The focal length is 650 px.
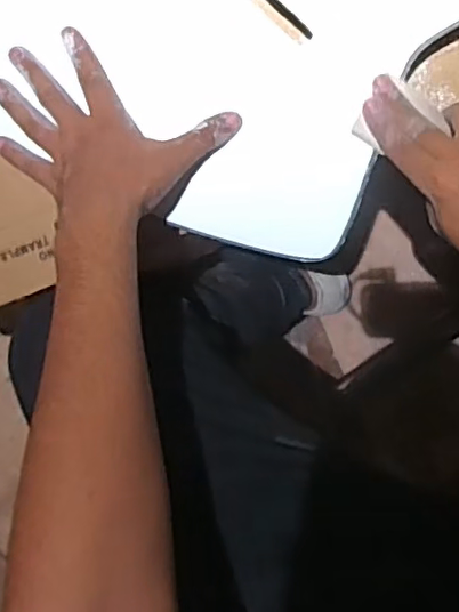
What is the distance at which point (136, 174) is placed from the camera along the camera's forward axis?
448 mm

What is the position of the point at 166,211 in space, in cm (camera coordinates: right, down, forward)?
(-4.9, -7.5, 51.2)

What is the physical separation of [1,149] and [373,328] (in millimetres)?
639

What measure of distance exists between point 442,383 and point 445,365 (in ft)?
0.079

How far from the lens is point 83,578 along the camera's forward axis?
0.324 meters

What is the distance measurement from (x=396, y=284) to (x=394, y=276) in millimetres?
12

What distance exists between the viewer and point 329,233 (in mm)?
508

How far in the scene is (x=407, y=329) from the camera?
97.7cm

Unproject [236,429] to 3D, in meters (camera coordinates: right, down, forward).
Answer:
(0.007, 0.077, 0.479)

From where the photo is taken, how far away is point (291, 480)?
47.9 cm

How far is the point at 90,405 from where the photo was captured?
360 mm

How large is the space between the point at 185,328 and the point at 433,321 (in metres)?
0.556

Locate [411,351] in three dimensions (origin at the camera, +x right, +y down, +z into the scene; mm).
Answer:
(268, 59, 980)

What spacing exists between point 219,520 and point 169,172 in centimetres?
22.6

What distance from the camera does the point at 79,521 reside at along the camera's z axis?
332mm

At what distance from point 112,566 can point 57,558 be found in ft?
0.078

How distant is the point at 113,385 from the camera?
0.370 metres

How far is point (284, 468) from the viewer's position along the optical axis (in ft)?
1.575
